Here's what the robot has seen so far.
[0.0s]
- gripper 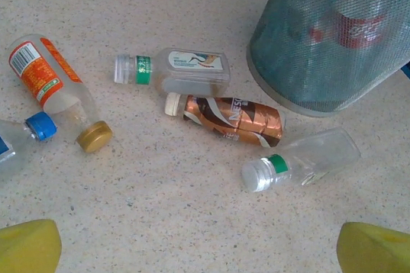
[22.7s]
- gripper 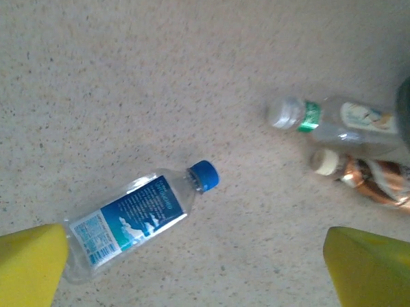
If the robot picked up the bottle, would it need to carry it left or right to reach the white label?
Right
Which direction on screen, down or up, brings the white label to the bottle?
Down
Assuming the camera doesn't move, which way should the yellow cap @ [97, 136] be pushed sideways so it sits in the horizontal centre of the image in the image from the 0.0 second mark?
Right
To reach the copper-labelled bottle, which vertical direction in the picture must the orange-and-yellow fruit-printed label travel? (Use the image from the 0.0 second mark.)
Down
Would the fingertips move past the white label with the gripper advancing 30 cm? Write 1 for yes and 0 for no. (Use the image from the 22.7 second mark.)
1
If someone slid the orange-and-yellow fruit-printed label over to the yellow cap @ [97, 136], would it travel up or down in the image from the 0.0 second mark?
Down
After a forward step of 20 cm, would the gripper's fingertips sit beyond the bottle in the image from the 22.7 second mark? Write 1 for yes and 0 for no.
1
